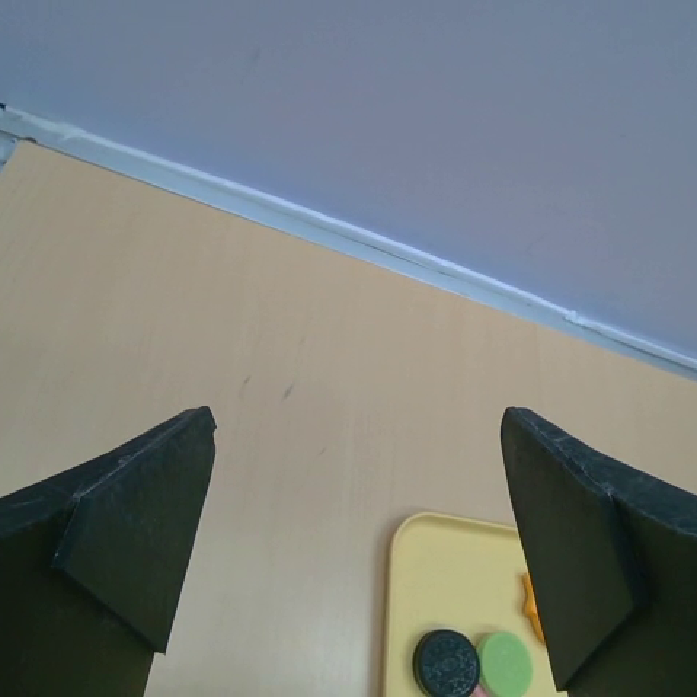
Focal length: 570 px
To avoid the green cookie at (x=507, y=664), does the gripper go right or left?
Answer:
Left
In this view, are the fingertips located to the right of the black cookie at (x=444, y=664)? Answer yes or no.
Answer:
No
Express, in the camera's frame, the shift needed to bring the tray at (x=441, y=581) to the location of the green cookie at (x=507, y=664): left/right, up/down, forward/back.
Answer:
Right: 0.045 m, down: 0.053 m and back: 0.019 m
